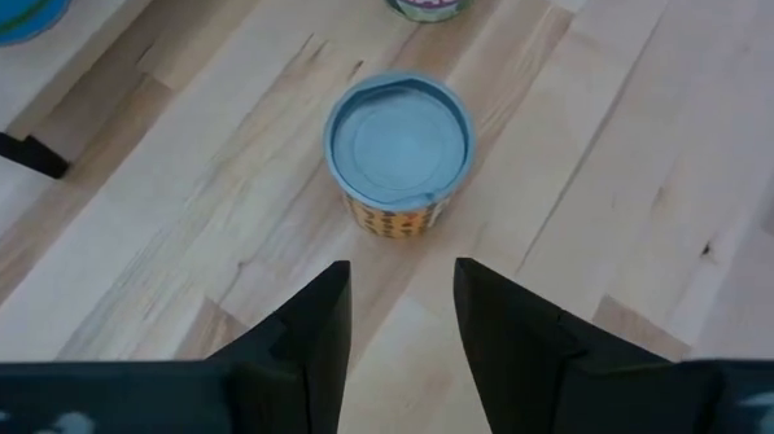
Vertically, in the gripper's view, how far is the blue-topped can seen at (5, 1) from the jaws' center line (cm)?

7.9 cm up

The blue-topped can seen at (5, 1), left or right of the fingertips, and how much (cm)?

18.0 cm left

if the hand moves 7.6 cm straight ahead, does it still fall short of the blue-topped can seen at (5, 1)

Yep

